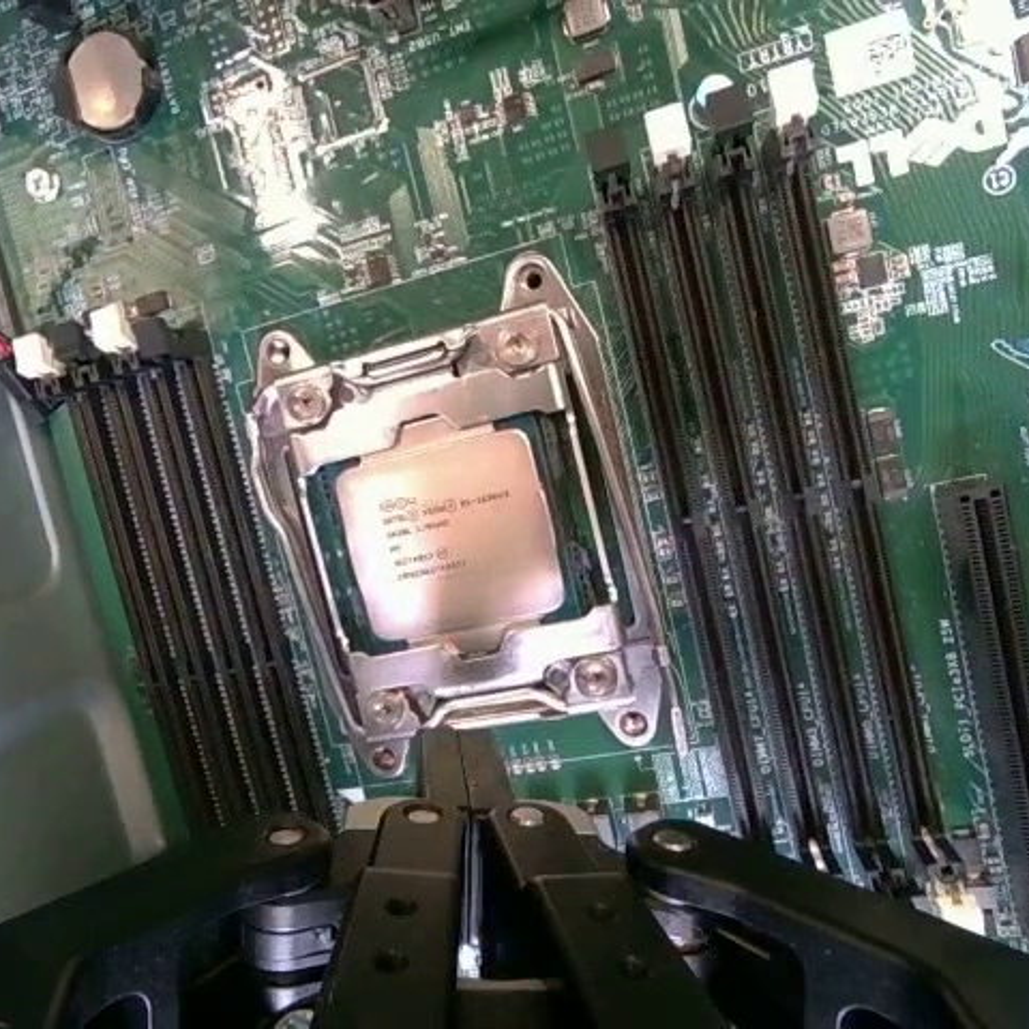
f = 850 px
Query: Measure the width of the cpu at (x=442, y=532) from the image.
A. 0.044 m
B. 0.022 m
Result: A
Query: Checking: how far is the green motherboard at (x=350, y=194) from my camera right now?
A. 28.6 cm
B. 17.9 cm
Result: B
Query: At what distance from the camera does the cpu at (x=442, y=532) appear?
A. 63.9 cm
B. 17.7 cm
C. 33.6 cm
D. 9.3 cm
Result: B
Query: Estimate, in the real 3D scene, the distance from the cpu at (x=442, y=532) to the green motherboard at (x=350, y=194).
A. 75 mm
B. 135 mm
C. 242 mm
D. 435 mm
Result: A
